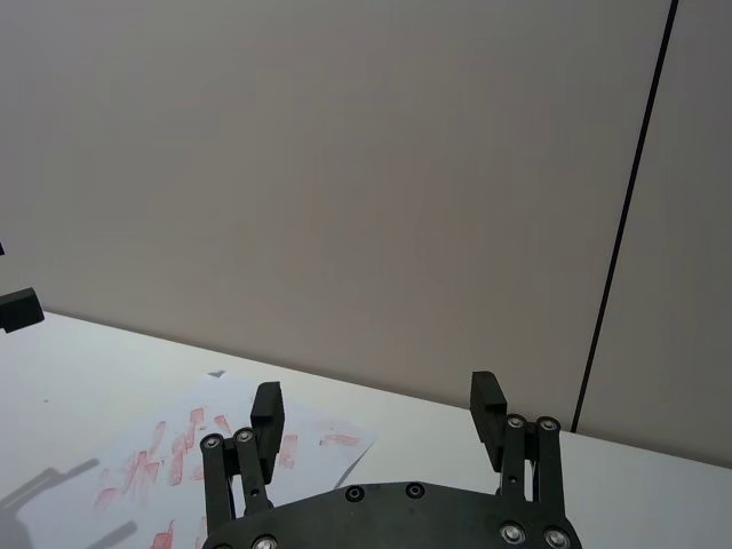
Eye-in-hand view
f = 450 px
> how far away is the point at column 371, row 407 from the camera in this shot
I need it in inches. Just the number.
18.0
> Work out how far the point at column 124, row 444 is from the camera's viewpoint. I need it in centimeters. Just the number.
40.4
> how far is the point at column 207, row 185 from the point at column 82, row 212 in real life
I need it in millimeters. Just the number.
194
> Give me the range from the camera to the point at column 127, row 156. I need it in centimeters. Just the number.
48.7
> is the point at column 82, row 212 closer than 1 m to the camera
Yes.
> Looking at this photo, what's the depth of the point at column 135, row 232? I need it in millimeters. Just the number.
526
